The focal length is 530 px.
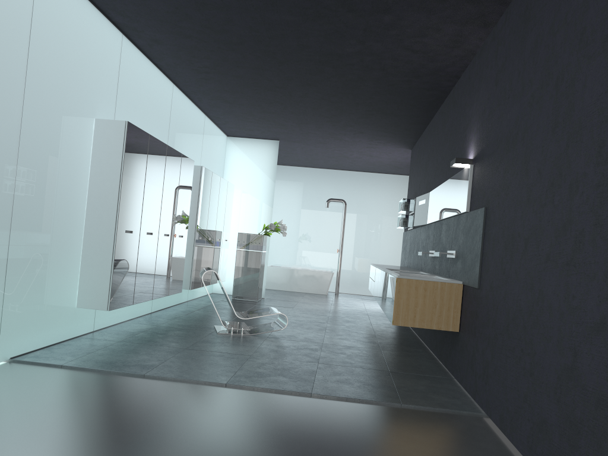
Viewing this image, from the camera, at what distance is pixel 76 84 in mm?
5671

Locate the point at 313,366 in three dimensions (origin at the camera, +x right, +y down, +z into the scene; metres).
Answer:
(0.11, 1.40, 5.84)

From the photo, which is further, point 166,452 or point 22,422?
point 22,422

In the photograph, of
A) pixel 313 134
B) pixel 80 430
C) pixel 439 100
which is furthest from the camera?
pixel 313 134

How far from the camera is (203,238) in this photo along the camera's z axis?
9.89 meters

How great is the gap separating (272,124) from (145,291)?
16.8 feet

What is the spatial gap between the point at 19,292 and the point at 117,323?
238 centimetres

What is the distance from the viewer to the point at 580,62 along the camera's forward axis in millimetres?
3269

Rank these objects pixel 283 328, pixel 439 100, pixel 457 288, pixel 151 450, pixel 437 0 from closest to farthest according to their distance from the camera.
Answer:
pixel 151 450, pixel 437 0, pixel 457 288, pixel 283 328, pixel 439 100

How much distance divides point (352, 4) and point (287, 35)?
3.84ft

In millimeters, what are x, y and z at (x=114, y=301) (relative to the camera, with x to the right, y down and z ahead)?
(-2231, 737, 6211)

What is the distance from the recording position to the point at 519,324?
3.94 m

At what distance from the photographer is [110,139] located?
6123 mm

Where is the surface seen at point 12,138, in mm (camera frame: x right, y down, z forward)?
(-2600, -899, 4691)

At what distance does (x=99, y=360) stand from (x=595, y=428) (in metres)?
4.32

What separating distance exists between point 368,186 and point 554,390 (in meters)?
13.2

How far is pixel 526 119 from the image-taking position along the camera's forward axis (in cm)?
420

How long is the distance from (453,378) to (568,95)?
3498 millimetres

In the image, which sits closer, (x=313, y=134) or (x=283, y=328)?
(x=283, y=328)

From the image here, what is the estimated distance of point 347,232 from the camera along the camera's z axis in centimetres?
1618

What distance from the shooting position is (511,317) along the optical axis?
13.6ft

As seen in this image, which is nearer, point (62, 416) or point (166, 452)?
point (166, 452)

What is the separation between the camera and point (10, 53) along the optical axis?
4.57m
